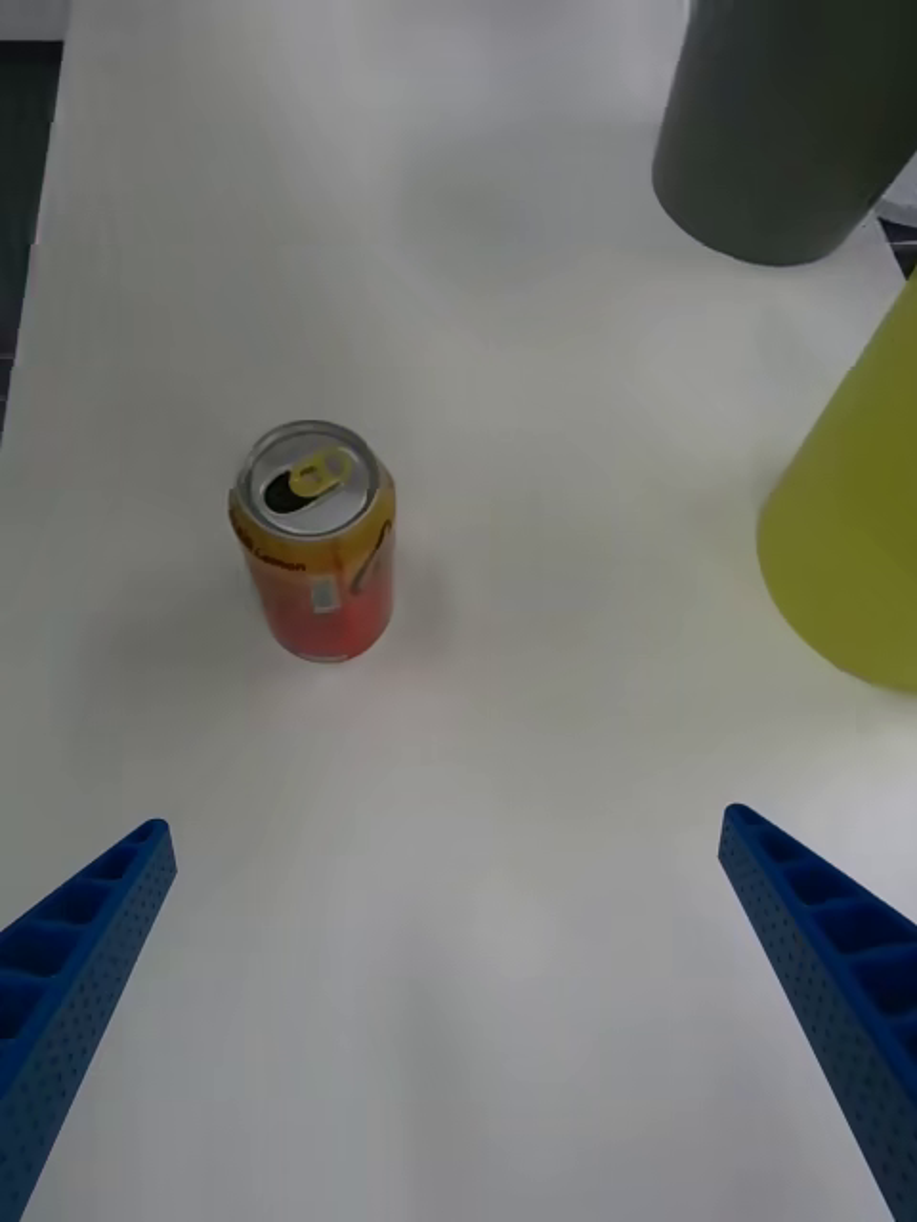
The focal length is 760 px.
3 cm wide hole, the can pass or not
Return JSON.
Answer: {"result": false}
